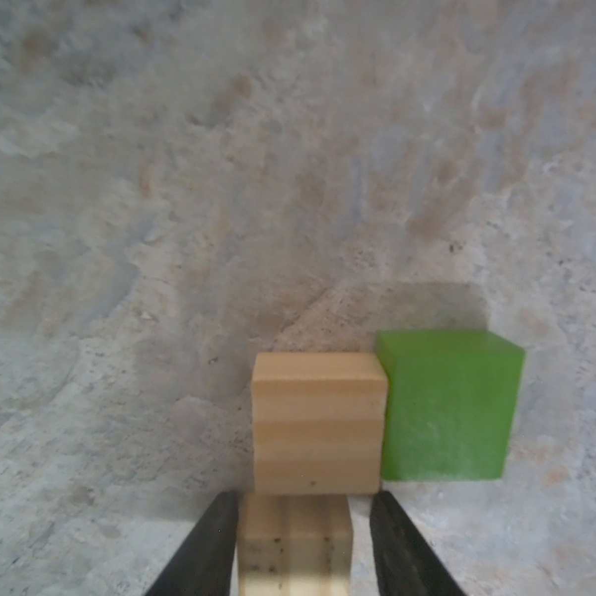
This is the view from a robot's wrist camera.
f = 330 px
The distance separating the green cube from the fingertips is 5.0 centimeters.
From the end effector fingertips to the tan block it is 1.2 centimeters.
